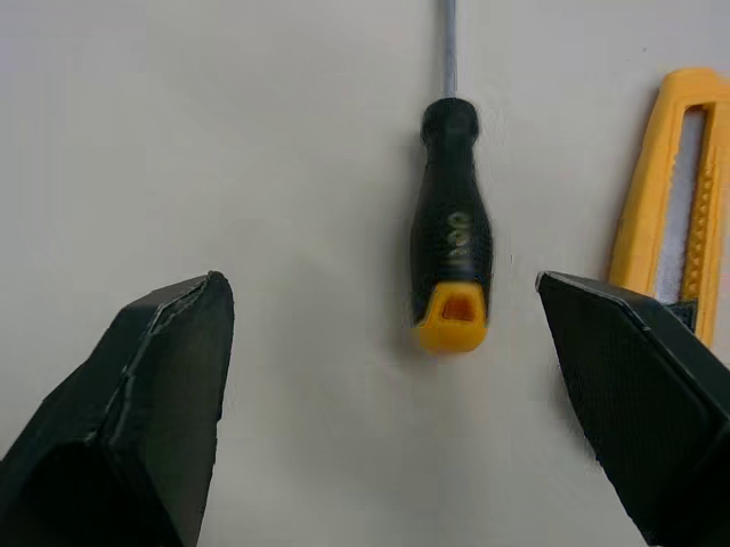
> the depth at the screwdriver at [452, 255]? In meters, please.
Approximately 0.128 m.
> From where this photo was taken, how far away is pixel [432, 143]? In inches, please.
About 6.0 in.
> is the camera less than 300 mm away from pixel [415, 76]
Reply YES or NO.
YES.
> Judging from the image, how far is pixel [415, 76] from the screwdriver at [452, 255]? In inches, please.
Best guess: 3.2 in.
